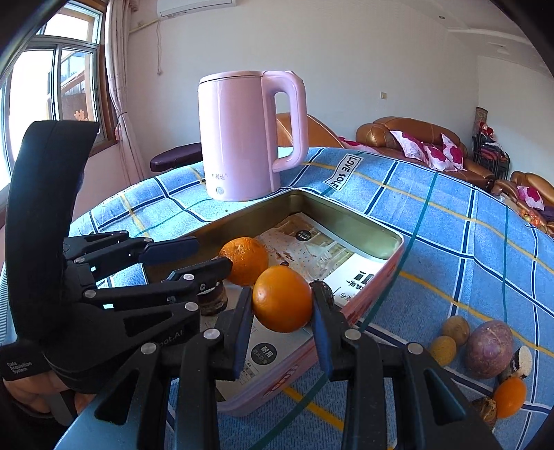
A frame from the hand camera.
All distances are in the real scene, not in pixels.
<question>distance from the point at (185, 196) to the point at (194, 329)?</question>
<answer>0.328 m</answer>
<question>I want the one farther from the camera, the point at (436, 163) or the point at (194, 329).</question>
<answer>the point at (436, 163)</answer>
<question>I'd like the distance from the camera to the point at (185, 196).</question>
<answer>0.364 m</answer>
<question>Give the depth of the point at (384, 335) relative to the camera.</question>
<answer>0.145 m</answer>
<question>What's the distance from my viewpoint to the point at (270, 263)?</question>
<answer>0.220 m</answer>
